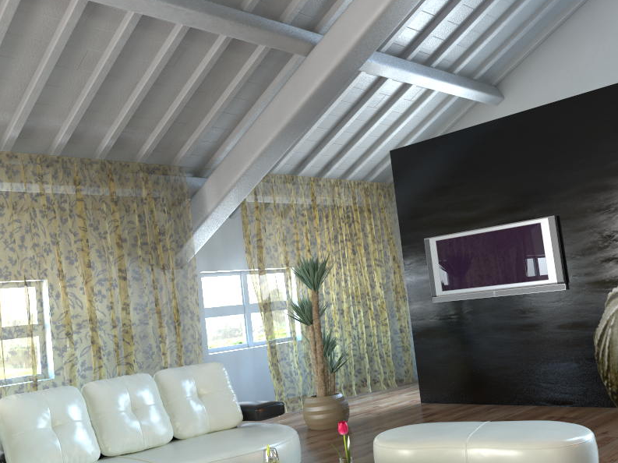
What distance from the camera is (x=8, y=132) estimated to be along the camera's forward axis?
542cm

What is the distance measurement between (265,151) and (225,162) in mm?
518

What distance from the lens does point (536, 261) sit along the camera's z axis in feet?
20.0

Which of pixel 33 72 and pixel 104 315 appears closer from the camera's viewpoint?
pixel 33 72

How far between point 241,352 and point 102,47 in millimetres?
4041

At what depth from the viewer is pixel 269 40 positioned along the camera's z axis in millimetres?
5533

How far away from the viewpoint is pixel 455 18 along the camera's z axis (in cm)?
686

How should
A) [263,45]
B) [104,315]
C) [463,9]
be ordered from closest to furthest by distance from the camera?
[263,45] → [463,9] → [104,315]

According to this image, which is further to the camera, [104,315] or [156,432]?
[104,315]

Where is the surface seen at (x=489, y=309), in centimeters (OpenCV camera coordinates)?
(168, 73, 646)

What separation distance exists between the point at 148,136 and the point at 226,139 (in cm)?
87

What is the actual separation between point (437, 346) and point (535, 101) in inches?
122

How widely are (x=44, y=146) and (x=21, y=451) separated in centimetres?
321

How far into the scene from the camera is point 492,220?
6.44m

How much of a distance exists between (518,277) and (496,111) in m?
2.77

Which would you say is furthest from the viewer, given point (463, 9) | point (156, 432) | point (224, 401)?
point (463, 9)

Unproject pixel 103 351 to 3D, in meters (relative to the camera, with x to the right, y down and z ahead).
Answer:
(-3.02, 1.76, 10.03)

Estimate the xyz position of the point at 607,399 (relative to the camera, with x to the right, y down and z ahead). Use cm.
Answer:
(245, 138, 573)

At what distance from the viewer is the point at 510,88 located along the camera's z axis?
8152 millimetres

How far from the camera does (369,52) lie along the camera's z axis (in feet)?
18.7

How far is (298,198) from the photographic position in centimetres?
1420

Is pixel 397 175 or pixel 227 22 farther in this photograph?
pixel 397 175

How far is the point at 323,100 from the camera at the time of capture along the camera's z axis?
19.7 ft
